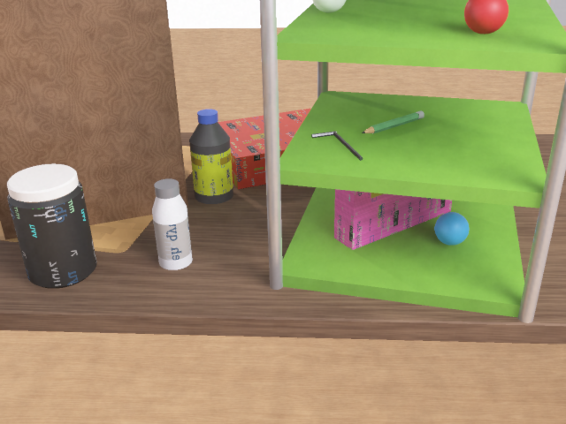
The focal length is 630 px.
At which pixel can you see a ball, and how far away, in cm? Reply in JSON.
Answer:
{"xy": [451, 228], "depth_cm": 78.8}

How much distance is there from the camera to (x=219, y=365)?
1.689 metres

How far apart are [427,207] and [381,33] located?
289mm

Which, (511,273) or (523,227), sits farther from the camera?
(523,227)

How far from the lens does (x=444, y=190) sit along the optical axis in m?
0.657

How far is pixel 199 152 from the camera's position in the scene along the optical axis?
0.926 m

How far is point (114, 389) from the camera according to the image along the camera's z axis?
1.616m

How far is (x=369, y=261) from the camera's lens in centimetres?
78.4

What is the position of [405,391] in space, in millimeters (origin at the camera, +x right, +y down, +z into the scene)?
(311, 457, 1590)

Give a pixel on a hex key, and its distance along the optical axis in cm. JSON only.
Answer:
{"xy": [340, 140], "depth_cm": 75.8}

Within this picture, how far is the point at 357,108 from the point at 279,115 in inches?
11.91

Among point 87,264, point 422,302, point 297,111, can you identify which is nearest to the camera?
point 422,302

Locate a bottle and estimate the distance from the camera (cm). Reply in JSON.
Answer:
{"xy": [171, 226], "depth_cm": 77.5}

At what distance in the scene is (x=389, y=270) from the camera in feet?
2.508

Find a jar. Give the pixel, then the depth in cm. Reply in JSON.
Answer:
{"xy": [51, 225], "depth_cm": 72.8}

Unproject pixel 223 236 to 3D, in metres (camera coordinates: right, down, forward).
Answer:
(-0.084, 0.034, 0.878)

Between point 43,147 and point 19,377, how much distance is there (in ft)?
3.440

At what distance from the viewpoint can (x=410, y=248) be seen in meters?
0.808

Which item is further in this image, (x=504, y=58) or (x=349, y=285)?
(x=349, y=285)

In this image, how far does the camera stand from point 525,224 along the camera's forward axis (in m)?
0.890

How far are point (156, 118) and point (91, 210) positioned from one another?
16.6 centimetres
